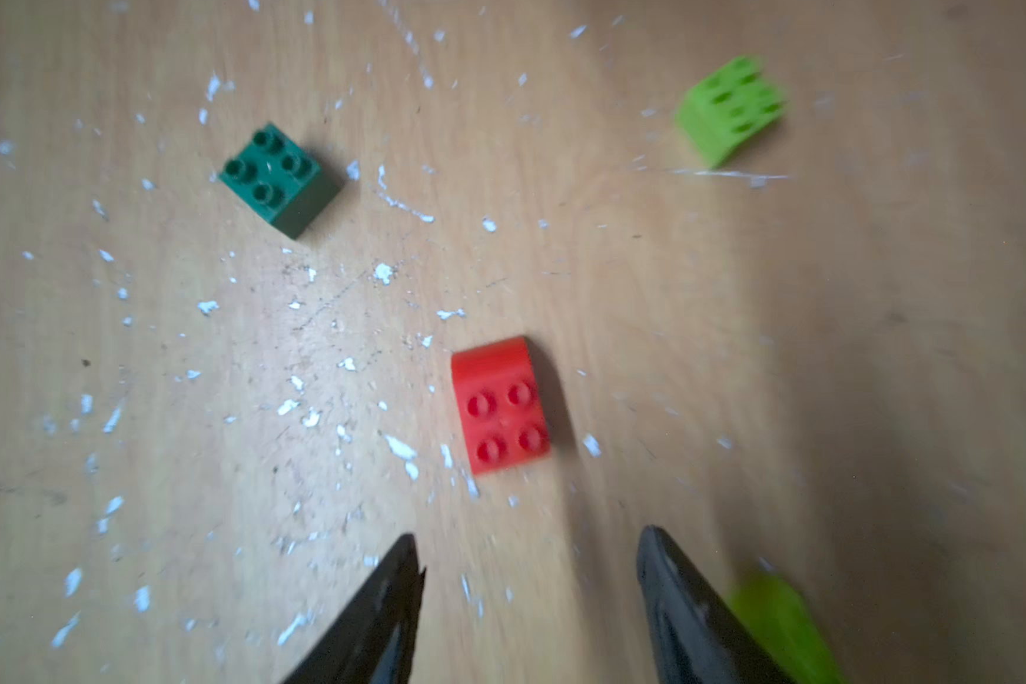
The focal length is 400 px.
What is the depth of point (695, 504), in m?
0.167
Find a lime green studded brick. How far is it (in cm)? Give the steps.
Location: (732, 103)
Edge pixels: (705, 79), (750, 136)
Apparent size = √((750 - 705)² + (136 - 79)²) = 73 px
Actual size ≈ 3.1 cm
Distance from the camera = focal length × actual size / apparent size = 400 × 3.1 / 73 = 17.0 cm
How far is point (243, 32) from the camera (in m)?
0.203
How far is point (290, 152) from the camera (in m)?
0.166
